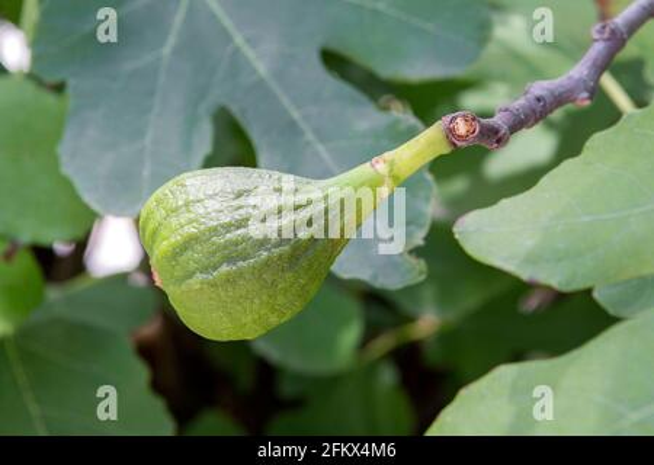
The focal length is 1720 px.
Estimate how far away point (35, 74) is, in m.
0.530
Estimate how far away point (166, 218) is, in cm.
39.8
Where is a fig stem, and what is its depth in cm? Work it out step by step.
Location: (397, 162)
Opposite edges: (332, 183), (446, 138)
Size in the image = sqrt((446 - 332)^2 + (183 - 138)^2) = 123 px
Physical size ≈ 2.8 cm
Distance from the camera = focal length * physical size / size in the image = 1720 * 2.8 / 123 = 39.2 cm
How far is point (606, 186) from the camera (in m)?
0.423
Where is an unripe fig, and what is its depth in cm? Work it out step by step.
Location: (262, 236)
Opposite edges: (157, 282), (448, 148)
Size in the image = sqrt((448 - 157)^2 + (282 - 148)^2) = 320 px
Physical size ≈ 7.3 cm
Distance from the camera = focal length * physical size / size in the image = 1720 * 7.3 / 320 = 39.2 cm
